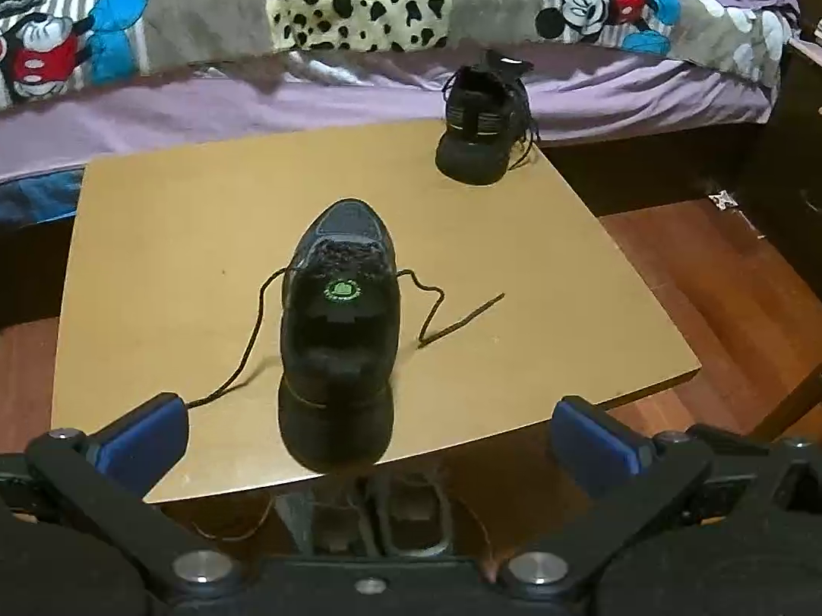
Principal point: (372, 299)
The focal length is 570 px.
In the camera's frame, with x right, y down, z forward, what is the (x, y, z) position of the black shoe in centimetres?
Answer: (-2.3, 4.3, 42.4)
